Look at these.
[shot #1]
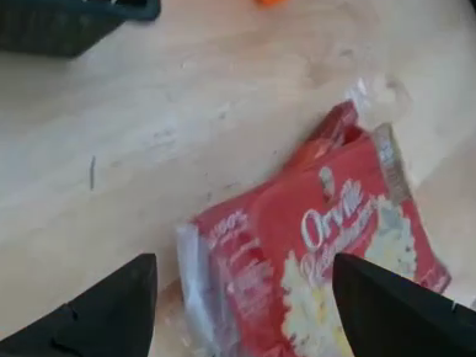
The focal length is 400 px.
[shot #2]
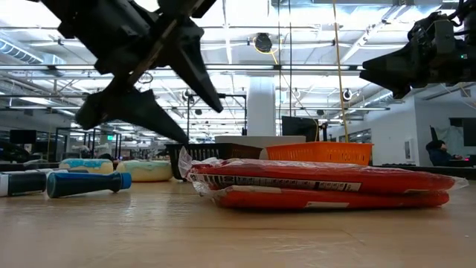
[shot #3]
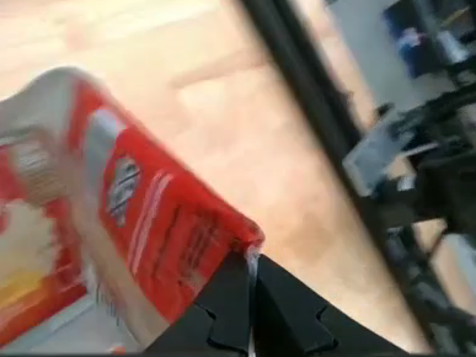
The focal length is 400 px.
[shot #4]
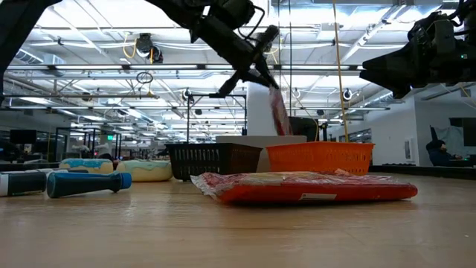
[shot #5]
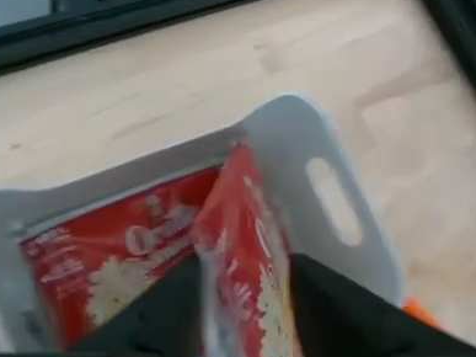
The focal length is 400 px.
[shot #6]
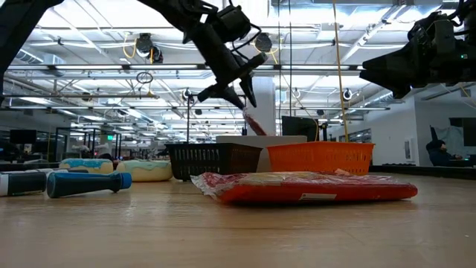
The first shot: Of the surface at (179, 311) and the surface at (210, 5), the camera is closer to the surface at (179, 311).
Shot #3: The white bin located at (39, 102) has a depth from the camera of 21.7 cm.
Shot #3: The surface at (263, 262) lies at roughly 9.9 cm from the camera.
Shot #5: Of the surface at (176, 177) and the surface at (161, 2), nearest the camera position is the surface at (176, 177).
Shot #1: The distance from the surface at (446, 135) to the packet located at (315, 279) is 23.3 cm.
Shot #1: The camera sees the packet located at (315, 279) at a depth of 16.8 cm.
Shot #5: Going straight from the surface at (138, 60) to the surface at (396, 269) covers 21.4 cm.
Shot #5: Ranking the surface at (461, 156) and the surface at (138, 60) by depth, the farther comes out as the surface at (461, 156).
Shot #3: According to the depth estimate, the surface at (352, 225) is 47.7 cm from the camera.
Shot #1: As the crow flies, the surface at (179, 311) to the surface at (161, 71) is 11.1 cm.
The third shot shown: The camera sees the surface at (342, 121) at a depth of 49.7 cm.
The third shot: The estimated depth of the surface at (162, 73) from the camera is 35.0 cm.
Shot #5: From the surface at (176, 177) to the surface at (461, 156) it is 29.3 cm.
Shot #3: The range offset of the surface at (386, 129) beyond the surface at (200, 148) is 19.9 cm.
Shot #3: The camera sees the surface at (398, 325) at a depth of 48.6 cm.
